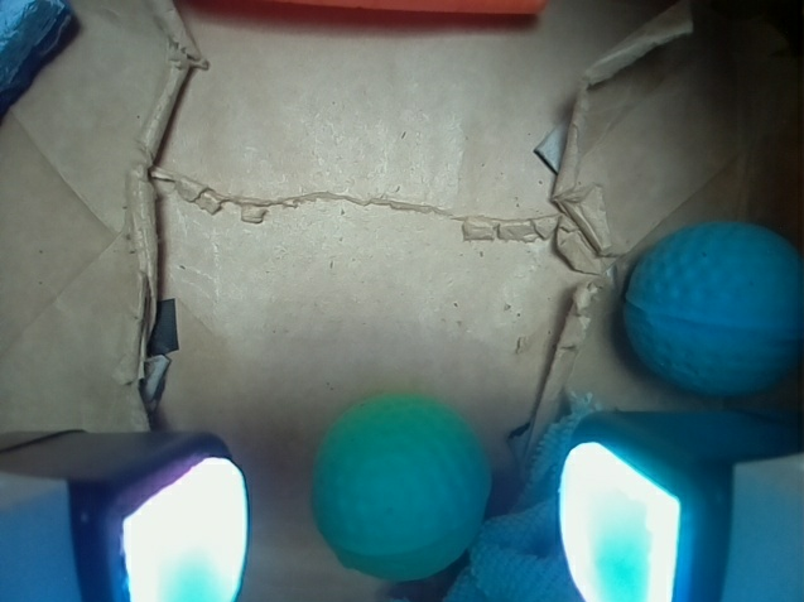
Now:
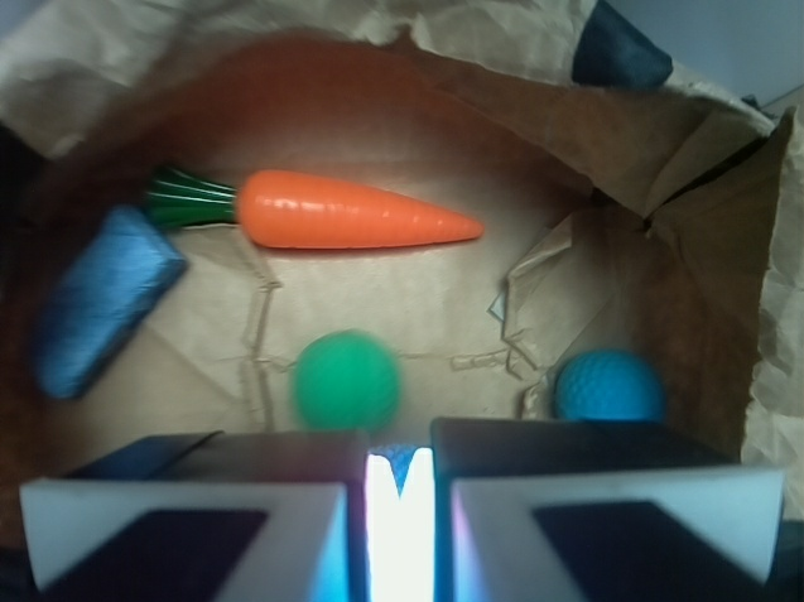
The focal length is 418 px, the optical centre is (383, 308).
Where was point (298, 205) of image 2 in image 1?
out of view
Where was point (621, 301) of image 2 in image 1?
[746, 166]
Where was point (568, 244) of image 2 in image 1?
[688, 28]
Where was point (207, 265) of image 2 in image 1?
[105, 28]
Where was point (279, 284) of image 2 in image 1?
[204, 64]
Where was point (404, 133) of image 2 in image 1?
out of view
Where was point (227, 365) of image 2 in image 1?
[109, 179]
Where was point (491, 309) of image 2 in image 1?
[539, 150]
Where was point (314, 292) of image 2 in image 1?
[258, 82]
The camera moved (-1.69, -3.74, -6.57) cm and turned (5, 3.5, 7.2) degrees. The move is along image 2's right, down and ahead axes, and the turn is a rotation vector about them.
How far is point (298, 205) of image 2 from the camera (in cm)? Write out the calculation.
Match in image 1: out of view, so can't triangulate
Depth by eye ≈ 14.9 cm
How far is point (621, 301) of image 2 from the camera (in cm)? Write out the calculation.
Match in image 1: (746, 166)
Lens distortion: too large to triangulate
Depth by eye ≈ 17.8 cm
